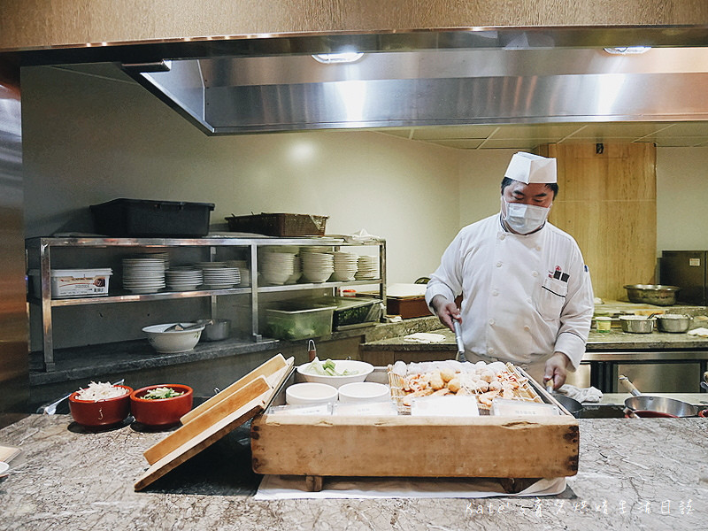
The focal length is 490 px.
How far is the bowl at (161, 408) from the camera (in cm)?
126.9
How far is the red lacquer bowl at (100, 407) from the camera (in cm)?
126.8
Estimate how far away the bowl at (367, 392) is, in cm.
103.0
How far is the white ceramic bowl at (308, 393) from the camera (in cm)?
102.4
